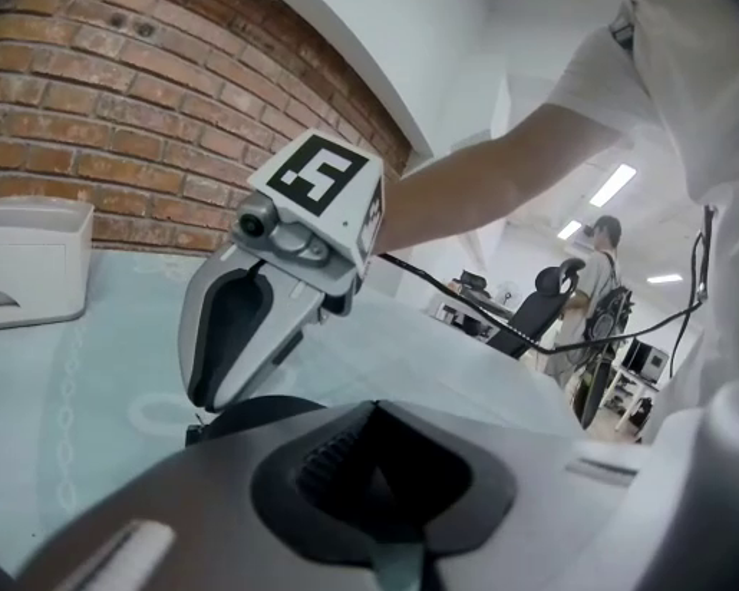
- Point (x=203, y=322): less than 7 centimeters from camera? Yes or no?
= No
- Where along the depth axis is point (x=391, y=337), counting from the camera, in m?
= 0.393
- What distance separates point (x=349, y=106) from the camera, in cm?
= 59.4
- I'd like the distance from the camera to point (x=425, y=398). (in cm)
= 24.5
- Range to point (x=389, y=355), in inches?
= 12.8
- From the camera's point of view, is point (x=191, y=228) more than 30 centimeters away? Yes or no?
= Yes
